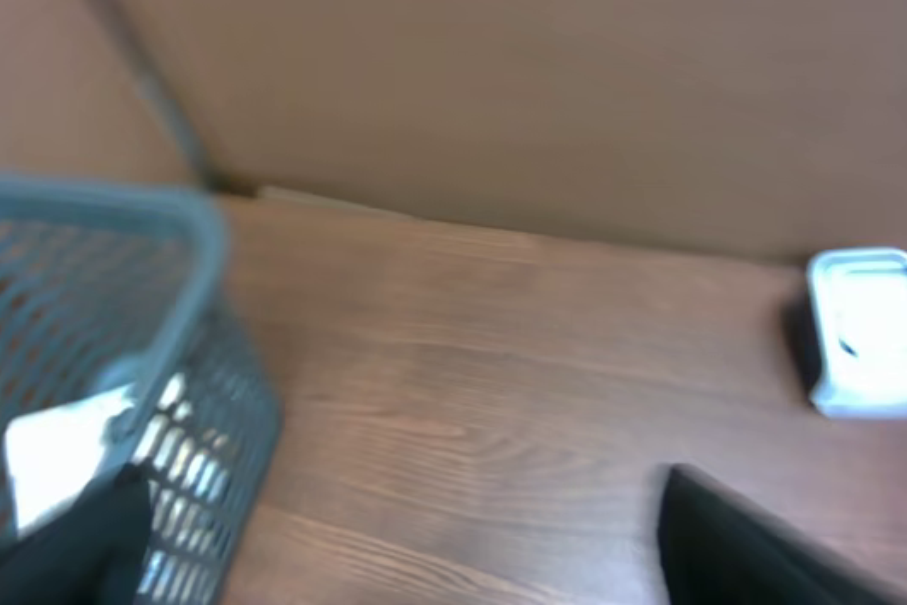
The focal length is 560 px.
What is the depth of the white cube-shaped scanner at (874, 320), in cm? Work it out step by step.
True size ≈ 15.0 cm
Endpoints: (874, 248), (874, 417)
Apparent size = 417 - 248 = 169 px
Depth = focal length × true size / apparent size = 560 × 15.0 / 169 = 49.7 cm
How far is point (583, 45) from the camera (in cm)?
47.6
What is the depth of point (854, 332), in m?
0.470
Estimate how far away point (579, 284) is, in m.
0.623
